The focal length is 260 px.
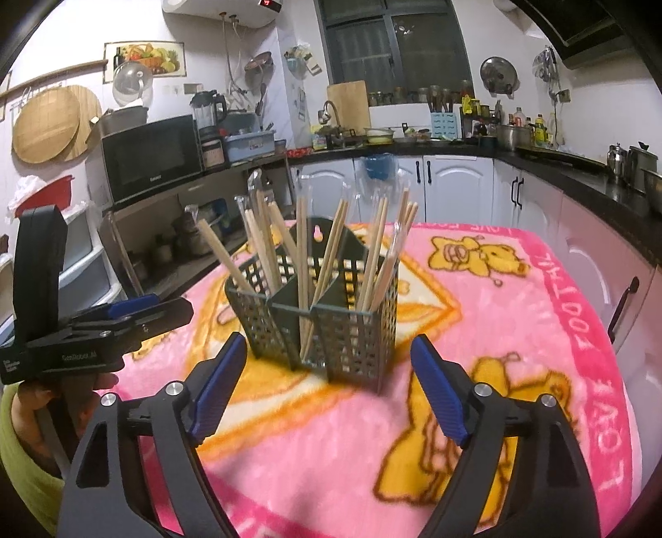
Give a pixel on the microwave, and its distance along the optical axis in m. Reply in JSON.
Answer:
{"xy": [149, 155], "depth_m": 0.676}

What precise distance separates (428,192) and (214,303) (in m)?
1.266

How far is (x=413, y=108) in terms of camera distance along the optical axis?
59.36 inches

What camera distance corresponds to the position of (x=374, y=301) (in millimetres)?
194

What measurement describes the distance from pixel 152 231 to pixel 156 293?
0.439 metres

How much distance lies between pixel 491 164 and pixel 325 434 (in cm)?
142.7

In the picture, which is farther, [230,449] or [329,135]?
[329,135]

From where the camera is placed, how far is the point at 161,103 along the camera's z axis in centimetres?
94.4

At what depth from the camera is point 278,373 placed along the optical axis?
286mm

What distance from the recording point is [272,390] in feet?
0.863

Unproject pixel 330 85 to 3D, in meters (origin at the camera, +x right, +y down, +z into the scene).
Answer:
(0.018, -1.478, 1.618)

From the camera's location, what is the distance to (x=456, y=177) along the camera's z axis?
1.189 metres

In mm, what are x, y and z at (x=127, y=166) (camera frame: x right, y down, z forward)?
(-700, -369, 619)

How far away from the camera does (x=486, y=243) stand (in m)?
0.491

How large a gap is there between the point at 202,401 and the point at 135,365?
388mm

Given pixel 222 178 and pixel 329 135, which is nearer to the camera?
pixel 222 178

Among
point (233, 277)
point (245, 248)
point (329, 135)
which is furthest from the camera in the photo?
point (329, 135)

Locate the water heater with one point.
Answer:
[223,8]

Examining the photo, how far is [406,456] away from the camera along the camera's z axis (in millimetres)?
173
